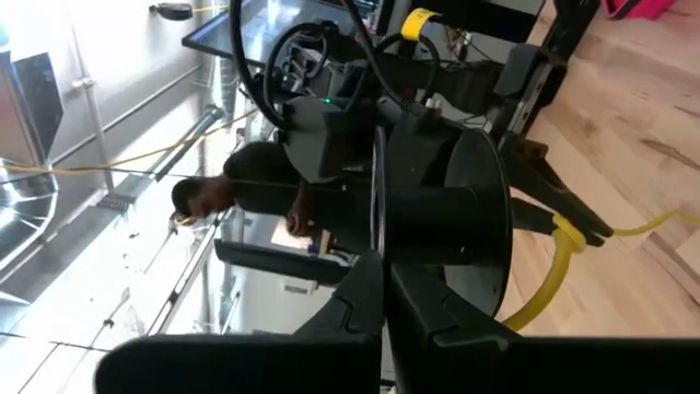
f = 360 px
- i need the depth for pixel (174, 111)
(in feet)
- 13.2 feet
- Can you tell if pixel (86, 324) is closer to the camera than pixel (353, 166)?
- No
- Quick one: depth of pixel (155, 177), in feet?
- 11.4 feet
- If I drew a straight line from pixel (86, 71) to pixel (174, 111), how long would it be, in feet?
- 4.3 feet
